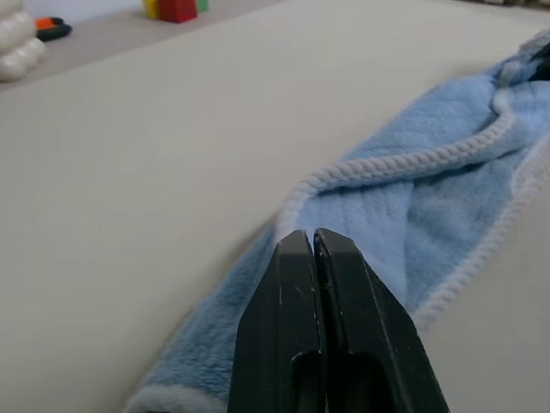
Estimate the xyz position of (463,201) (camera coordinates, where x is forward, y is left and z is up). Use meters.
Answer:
(0.191, -0.101, 0.003)

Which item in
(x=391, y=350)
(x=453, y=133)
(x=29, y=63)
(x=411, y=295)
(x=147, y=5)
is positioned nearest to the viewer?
(x=391, y=350)

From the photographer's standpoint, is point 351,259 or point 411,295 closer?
point 351,259

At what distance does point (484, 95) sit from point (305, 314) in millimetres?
258

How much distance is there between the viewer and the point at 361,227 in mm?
151

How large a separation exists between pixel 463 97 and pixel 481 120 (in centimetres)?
2.5

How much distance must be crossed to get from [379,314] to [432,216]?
0.431 feet

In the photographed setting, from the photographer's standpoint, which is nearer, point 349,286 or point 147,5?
point 349,286

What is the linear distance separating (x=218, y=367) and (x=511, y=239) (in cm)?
16.4

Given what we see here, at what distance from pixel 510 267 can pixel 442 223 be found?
0.036 meters

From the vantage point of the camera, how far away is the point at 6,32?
386 mm

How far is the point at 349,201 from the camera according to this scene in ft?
0.528

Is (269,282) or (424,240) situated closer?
(269,282)

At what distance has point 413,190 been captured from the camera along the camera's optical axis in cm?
18.6

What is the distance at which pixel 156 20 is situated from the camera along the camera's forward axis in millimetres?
558

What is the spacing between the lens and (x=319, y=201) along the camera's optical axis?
0.156 meters

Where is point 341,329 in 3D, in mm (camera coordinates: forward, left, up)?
(61, -11, -21)

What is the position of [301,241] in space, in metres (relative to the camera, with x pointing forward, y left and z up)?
(0.088, -0.006, -0.009)

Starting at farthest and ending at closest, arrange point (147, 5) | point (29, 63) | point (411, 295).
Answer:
point (147, 5)
point (29, 63)
point (411, 295)

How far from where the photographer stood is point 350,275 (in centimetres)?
7.1

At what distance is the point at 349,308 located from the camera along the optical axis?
6.4 cm

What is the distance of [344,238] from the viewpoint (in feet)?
0.282

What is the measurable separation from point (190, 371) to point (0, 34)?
0.457m
